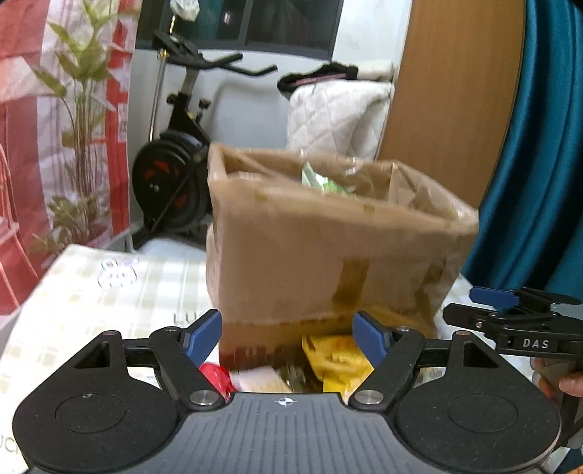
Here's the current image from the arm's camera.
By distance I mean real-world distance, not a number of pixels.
Q: Report the point-to-point distance between the spot at pixel x=229, y=86 and the spot at pixel x=309, y=295.
A: 131.2cm.
Q: Report the point-to-point distance between the spot at pixel x=492, y=219 and the spot at pixel x=223, y=113.
A: 126.9cm.
Q: Report the point-to-point distance between the spot at pixel x=150, y=119 and the spot at pixel x=276, y=33.
A: 82.6cm.
Q: Is the spot at pixel x=492, y=219 nearer the camera than the spot at pixel x=150, y=119, or is it the reverse?
A: The spot at pixel x=492, y=219.
Q: Is the spot at pixel x=229, y=86 nearer the camera than the spot at pixel x=309, y=295, or is it the reverse?
A: The spot at pixel x=309, y=295.
